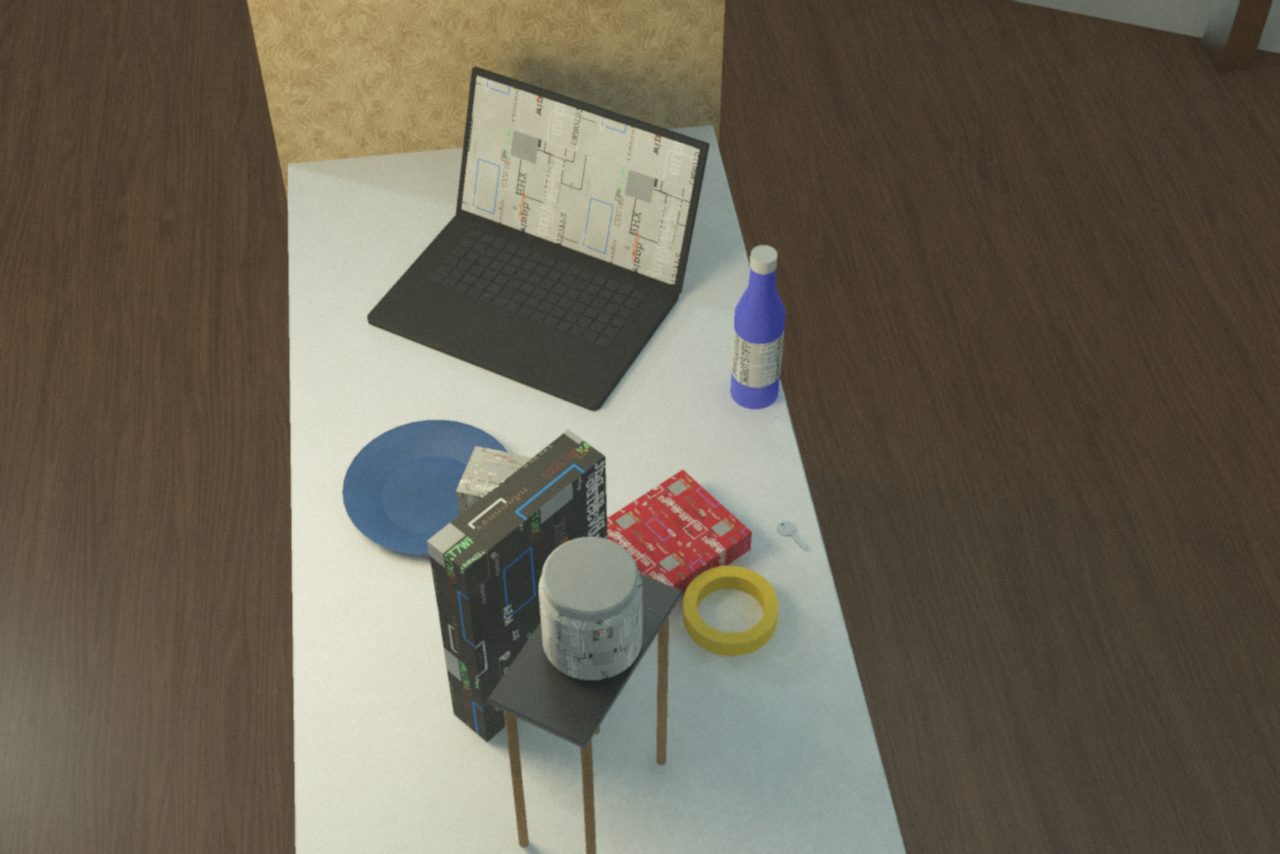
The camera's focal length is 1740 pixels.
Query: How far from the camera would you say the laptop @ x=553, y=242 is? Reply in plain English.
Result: The range from the camera to the laptop @ x=553, y=242 is 2.31 m.
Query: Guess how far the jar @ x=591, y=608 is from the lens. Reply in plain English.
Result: The distance between the lens and the jar @ x=591, y=608 is 1.47 m.
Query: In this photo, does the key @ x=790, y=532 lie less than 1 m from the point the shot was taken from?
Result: no
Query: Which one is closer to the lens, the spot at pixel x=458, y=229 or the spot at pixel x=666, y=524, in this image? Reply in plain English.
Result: Looking at the spot at pixel x=458, y=229 and the spot at pixel x=666, y=524, what sits nearer the lens is the spot at pixel x=666, y=524.
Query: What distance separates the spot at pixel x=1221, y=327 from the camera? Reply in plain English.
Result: Relative to the camera, the spot at pixel x=1221, y=327 sits at a depth of 3.30 m.
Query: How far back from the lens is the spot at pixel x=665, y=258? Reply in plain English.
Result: The distance between the camera and the spot at pixel x=665, y=258 comes out to 2.24 m.
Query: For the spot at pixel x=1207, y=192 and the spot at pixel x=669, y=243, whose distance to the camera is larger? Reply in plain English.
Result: Of the spot at pixel x=1207, y=192 and the spot at pixel x=669, y=243, the one with the larger depth is the spot at pixel x=1207, y=192.
